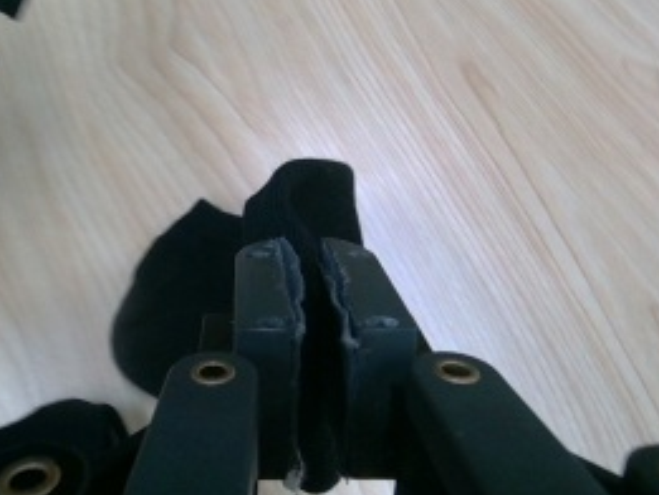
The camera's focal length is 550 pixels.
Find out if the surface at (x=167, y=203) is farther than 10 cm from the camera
Yes.

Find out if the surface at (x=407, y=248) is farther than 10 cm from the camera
Yes.

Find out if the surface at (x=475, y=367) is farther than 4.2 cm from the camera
Yes.

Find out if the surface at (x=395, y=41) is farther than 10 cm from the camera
Yes.

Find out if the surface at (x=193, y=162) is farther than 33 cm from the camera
No.

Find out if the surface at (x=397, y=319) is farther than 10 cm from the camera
No.

